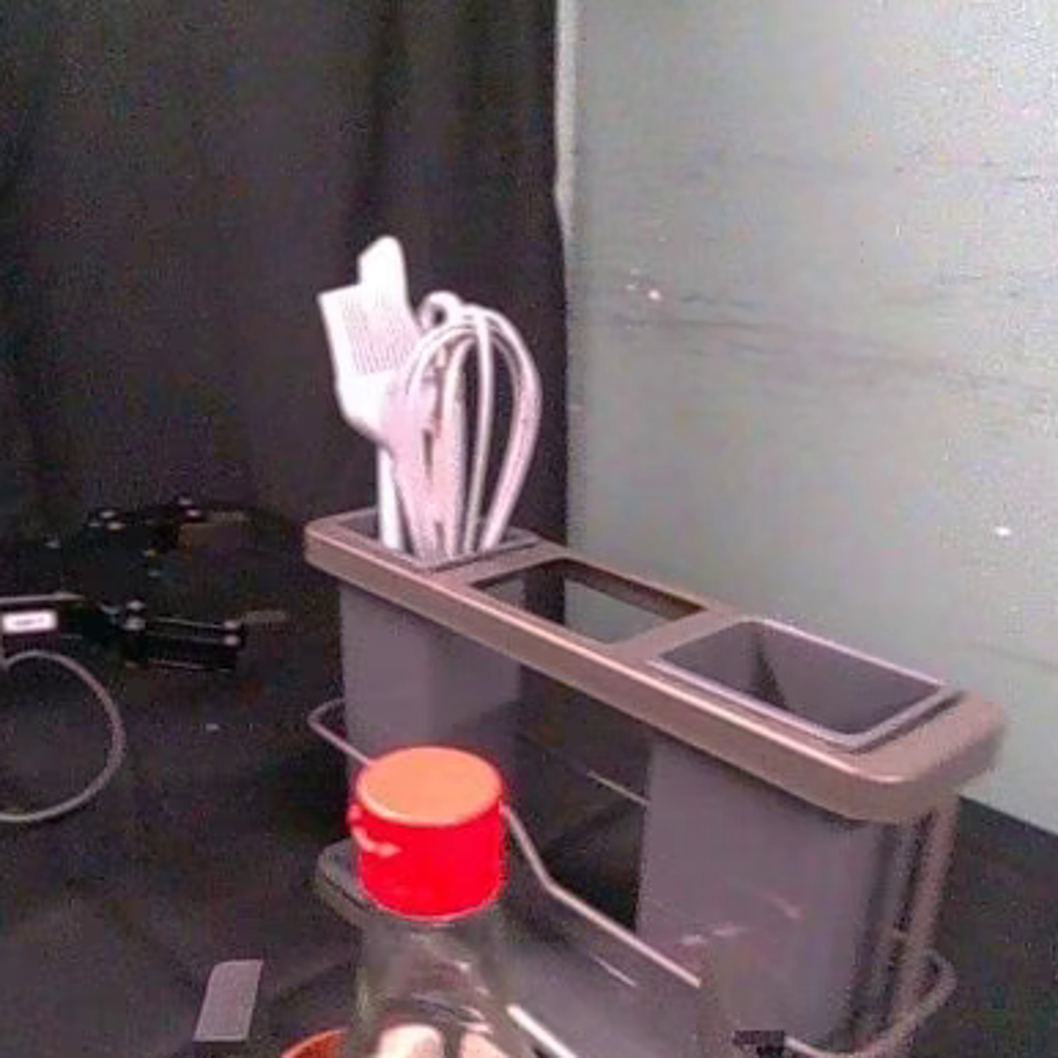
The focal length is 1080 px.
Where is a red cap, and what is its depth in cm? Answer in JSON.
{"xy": [426, 809], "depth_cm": 20.5}
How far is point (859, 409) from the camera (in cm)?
82.9
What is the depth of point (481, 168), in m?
0.952
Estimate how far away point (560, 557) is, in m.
0.368
